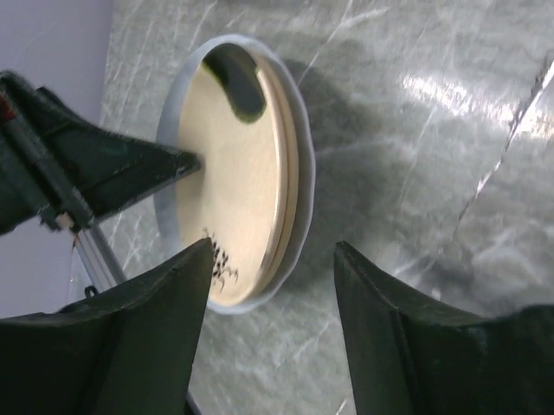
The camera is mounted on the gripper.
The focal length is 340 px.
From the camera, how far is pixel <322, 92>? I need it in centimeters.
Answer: Approx. 20.8 cm
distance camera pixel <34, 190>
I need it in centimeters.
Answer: Approx. 20.3 cm
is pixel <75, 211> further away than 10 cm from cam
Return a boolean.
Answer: True
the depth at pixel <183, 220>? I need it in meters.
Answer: Approx. 0.266 m
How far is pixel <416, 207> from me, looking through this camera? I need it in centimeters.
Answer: Approx. 16.9 cm
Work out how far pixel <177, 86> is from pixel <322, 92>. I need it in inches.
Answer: Approx. 4.4 in
